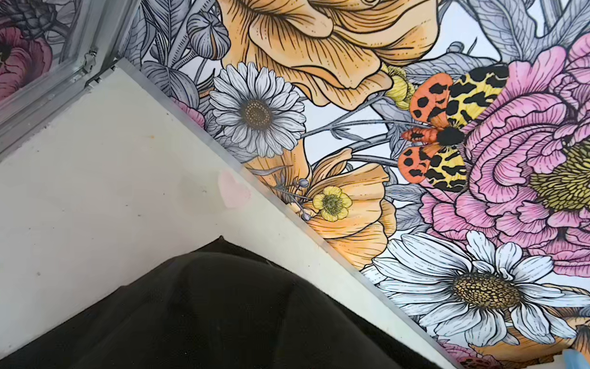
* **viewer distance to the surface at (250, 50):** 0.38 metres
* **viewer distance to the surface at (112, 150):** 0.33 metres
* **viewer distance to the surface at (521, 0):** 0.30 metres
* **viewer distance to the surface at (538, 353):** 0.60 metres
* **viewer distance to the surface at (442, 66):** 0.34 metres
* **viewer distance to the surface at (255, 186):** 0.47 metres
